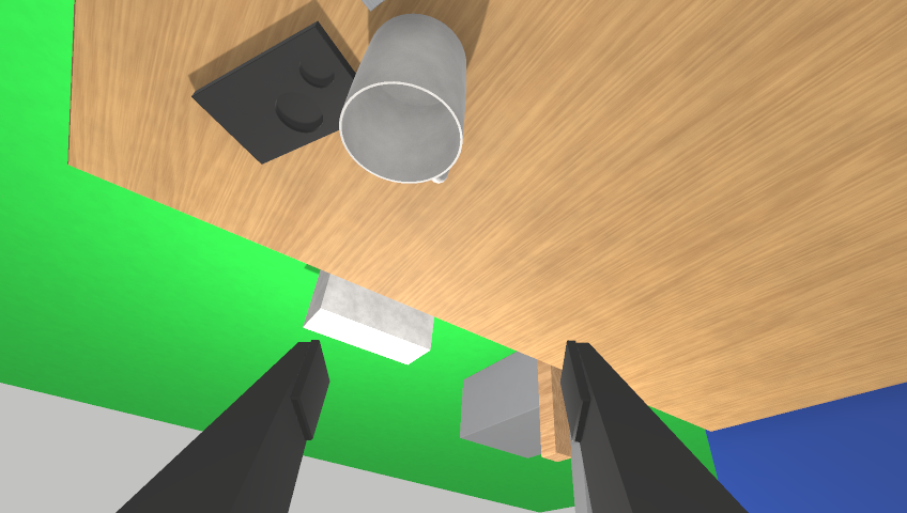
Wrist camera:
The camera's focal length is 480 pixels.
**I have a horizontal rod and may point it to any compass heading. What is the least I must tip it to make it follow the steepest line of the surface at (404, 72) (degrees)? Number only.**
90

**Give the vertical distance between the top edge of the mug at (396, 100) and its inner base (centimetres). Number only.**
10

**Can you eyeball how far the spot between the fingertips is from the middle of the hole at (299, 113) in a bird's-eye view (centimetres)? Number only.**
22

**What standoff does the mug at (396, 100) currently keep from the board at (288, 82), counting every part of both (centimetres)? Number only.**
1

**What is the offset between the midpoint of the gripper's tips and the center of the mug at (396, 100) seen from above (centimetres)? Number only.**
11

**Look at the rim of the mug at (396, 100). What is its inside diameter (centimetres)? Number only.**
8

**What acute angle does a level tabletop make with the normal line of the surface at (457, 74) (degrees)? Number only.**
2

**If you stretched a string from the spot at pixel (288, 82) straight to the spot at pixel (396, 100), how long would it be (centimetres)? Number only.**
9

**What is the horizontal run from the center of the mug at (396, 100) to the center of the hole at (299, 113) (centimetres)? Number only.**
12

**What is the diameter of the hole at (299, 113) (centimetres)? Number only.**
4

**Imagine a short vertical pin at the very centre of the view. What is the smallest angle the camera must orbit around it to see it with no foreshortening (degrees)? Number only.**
38

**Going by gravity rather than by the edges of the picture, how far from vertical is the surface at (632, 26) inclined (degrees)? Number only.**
90

